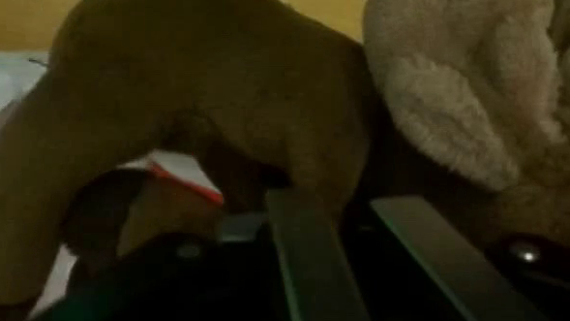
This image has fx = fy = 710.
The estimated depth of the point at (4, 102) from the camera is 27.0 cm.
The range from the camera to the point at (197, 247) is 12.0 cm.
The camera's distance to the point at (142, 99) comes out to 14.5 cm.
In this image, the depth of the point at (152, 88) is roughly 14.6 cm.
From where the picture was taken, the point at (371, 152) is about 15.5 cm away.
